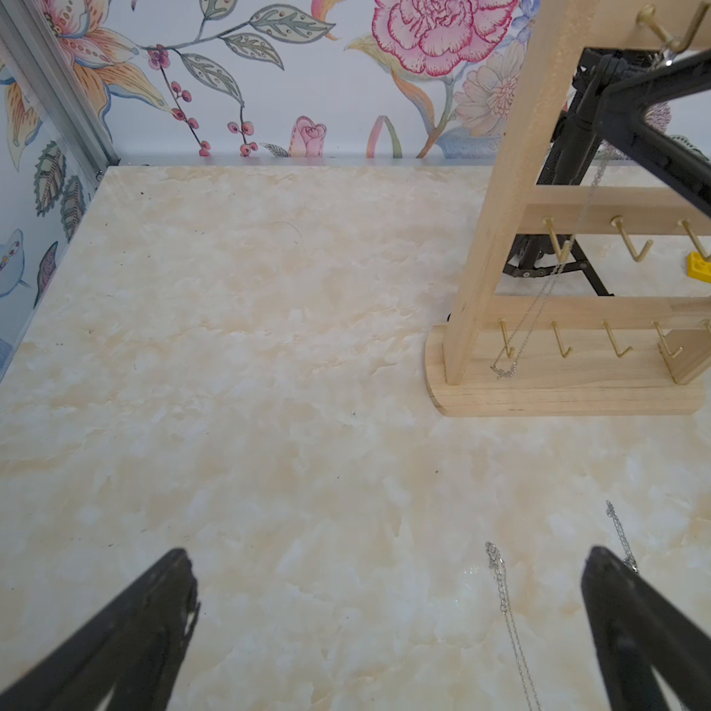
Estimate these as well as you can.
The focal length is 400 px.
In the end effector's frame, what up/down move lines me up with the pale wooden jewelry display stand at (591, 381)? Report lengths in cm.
down: 9.9 centimeters

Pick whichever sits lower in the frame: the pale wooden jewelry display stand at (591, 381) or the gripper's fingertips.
the gripper's fingertips

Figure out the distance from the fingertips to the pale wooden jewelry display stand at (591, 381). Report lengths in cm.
31.7 centimeters

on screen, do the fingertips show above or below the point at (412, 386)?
below

